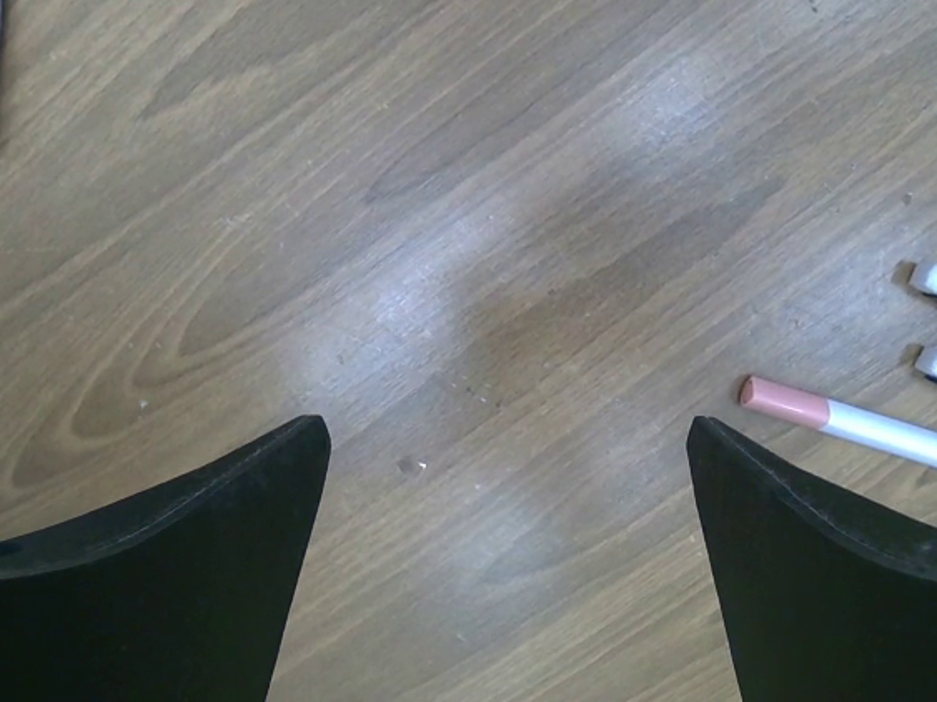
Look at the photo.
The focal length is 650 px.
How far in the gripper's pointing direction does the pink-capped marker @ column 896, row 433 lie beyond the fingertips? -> 2.0 inches.
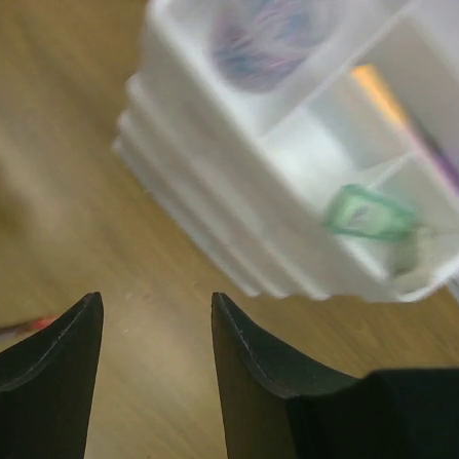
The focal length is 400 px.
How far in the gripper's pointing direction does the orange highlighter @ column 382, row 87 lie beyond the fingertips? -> 5.6 inches.
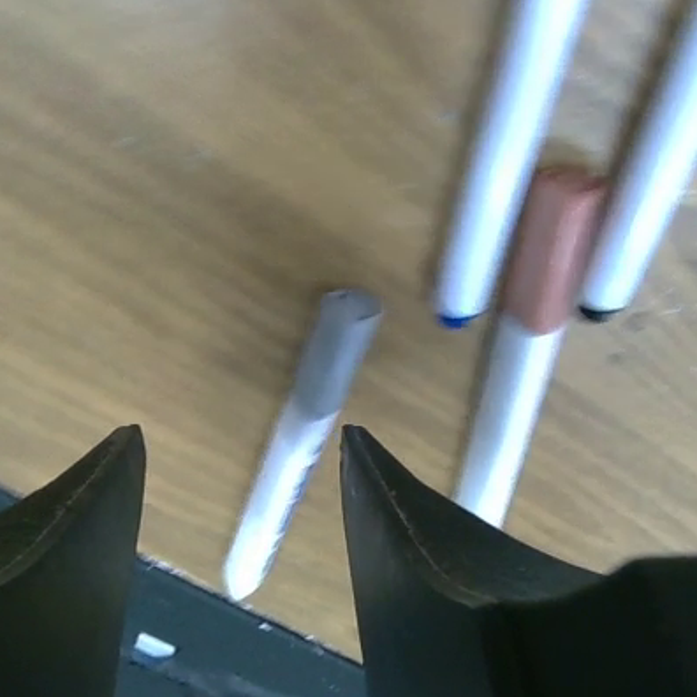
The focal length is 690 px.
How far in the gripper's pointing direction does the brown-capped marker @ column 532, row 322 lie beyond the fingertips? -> 0.5 inches.
